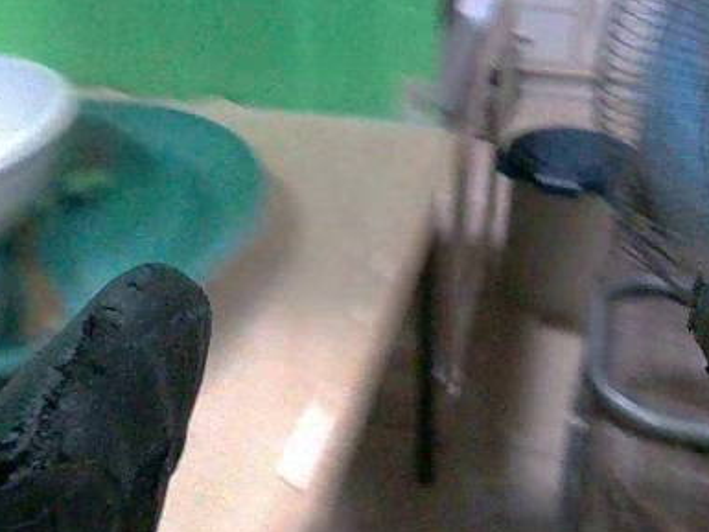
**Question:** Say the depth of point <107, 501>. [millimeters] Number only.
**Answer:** 71

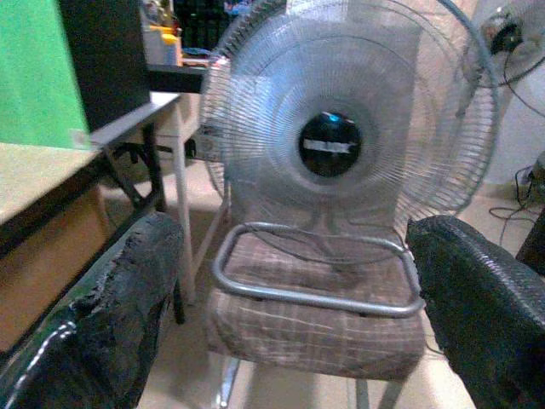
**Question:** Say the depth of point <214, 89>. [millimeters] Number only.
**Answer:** 511

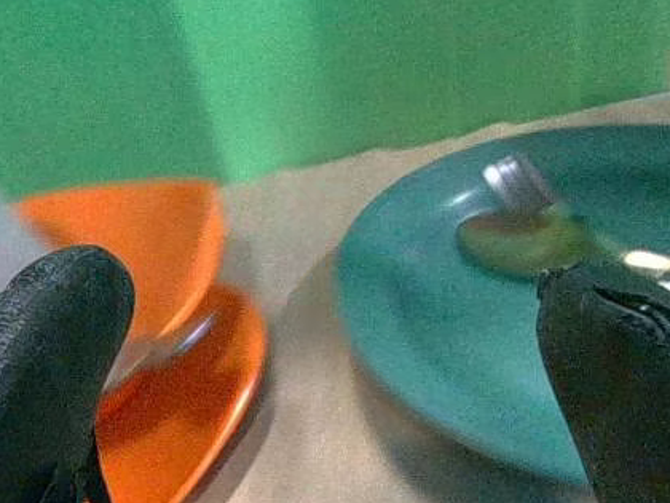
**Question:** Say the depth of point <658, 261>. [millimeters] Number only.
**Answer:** 273

